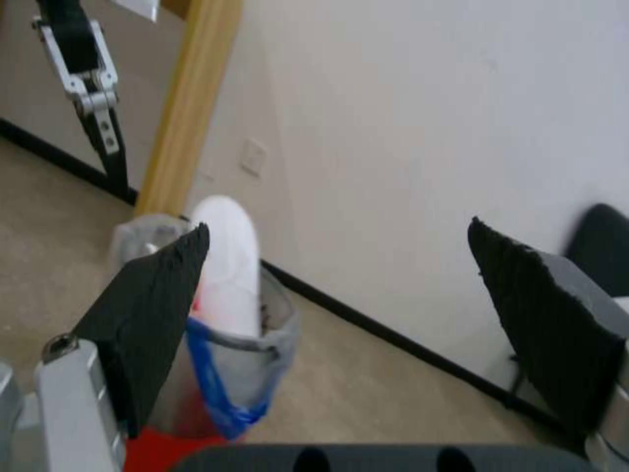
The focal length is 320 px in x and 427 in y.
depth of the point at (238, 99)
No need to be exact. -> 123 cm
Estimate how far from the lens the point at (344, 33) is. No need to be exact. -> 122 cm
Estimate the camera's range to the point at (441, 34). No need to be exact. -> 126 cm
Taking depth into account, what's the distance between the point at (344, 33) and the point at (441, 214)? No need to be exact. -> 70 cm
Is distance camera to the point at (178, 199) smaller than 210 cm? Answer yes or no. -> Yes
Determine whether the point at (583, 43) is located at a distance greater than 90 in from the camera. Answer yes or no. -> No
